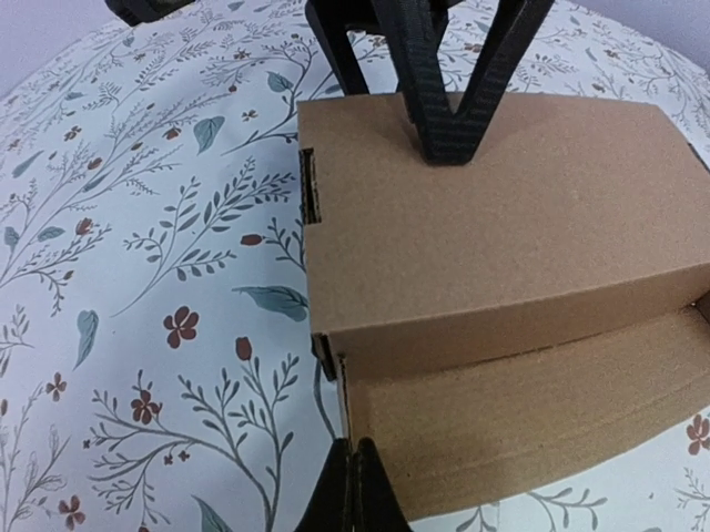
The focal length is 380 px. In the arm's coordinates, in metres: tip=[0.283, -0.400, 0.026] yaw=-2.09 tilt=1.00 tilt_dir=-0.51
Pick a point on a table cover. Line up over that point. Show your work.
Table cover: at (169, 403)
Where the gripper would land: (354, 459)
Error right in the image ≈ -0.069 m
Error up in the image ≈ 0.015 m
Image right, in the arm's axes = (cos(yaw), sin(yaw)) = (cos(-2.09), sin(-2.09)) = (-0.496, -0.868)
Image up, in the arm's axes = (-sin(yaw), cos(yaw)) = (0.868, -0.496)
Move = error right × image right + error up × image up = -0.069 × (-0.496, -0.868) + 0.015 × (0.868, -0.496) = (0.047, 0.052) m
Goal = tip + move = (0.283, -0.400) + (0.047, 0.052) = (0.330, -0.348) m
Length of the move = √(0.047² + 0.052²) = 0.070 m
Lined up to begin with (within 0.02 m)? 0.070 ≥ 0.02, so no
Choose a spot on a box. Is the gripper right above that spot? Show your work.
Box: at (511, 333)
Where the gripper would land: (354, 459)
Error right in the image ≈ 0.046 m
Error up in the image ≈ 0.032 m
Image right, in the arm's axes = (cos(yaw), sin(yaw)) = (cos(-2.09), sin(-2.09)) = (-0.496, -0.868)
Image up, in the arm's axes = (-sin(yaw), cos(yaw)) = (0.868, -0.496)
Move = error right × image right + error up × image up = 0.046 × (-0.496, -0.868) + 0.032 × (0.868, -0.496) = (0.005, -0.056) m
Goal = tip + move = (0.283, -0.400) + (0.005, -0.056) = (0.288, -0.456) m
Length of the move = √(0.005² + (-0.056)²) = 0.056 m
Lined up (within 0.02 m)? 0.056 ≥ 0.02, so no
